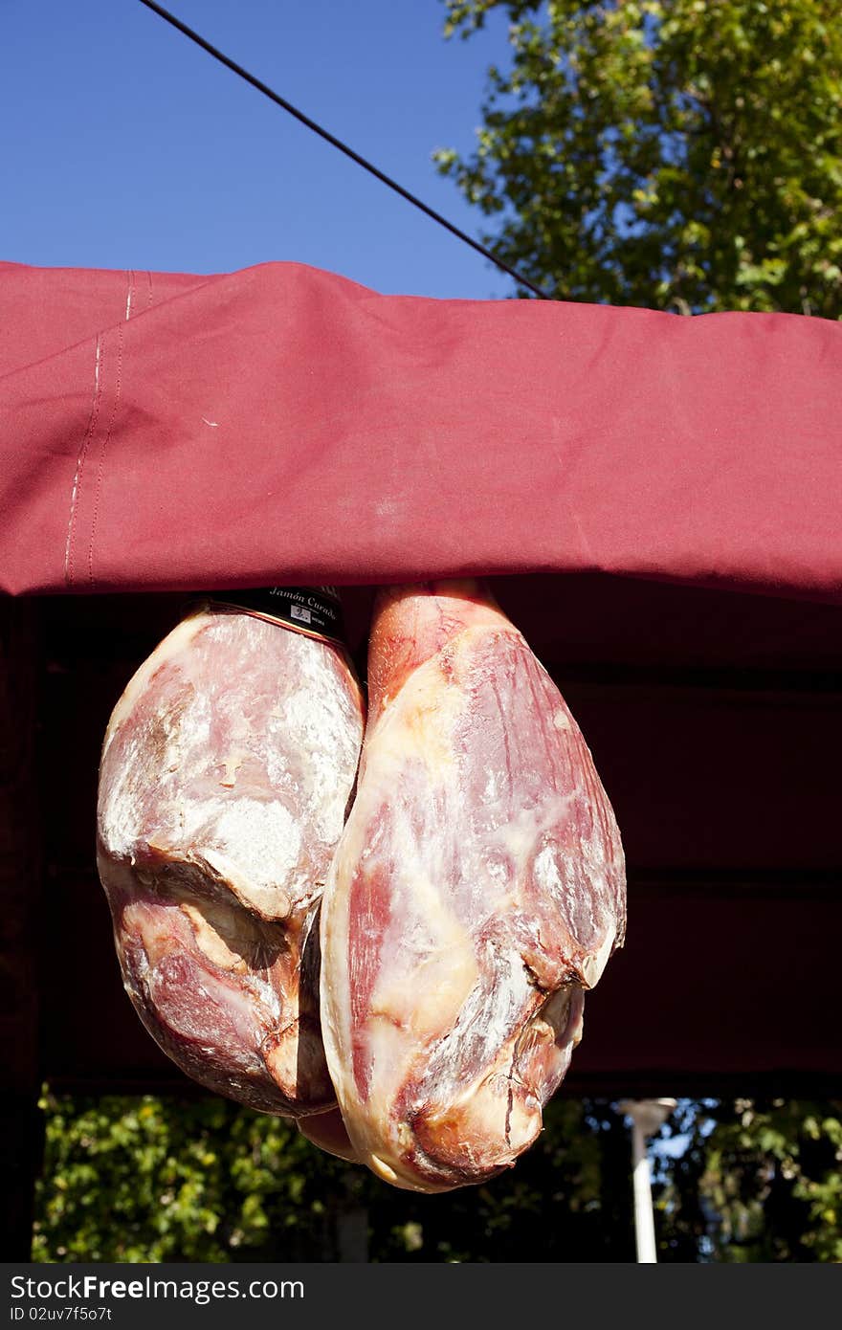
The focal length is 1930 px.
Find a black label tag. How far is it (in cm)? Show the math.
Location: (292, 608)
Endpoints: (211, 592), (342, 620)
Apparent size = √((342 − 211)² + (620 − 592)²) = 134 px
True size ≈ 10.6 cm
Distance from the camera = focal length × true size / apparent size = 1930 × 10.6 / 134 = 152.7 cm
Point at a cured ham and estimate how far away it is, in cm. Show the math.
Location: (464, 897)
Endpoints: (443, 1189), (480, 588)
Apparent size = √((480 − 443)² + (1189 − 588)²) = 602 px
True size ≈ 44.8 cm
Distance from the camera = focal length × true size / apparent size = 1930 × 44.8 / 602 = 143.6 cm
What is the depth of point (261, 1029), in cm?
146.5
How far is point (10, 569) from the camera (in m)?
1.486
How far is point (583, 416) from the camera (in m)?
1.535
